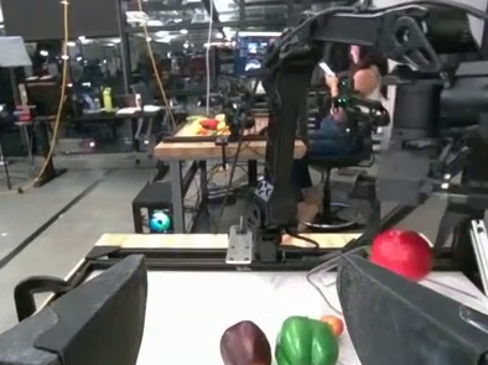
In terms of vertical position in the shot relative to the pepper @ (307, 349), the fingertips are further up.
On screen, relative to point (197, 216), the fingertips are lower.
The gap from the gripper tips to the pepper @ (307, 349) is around 0.428 m.
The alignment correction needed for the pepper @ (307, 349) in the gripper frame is 0.113 m right and 0.278 m down.
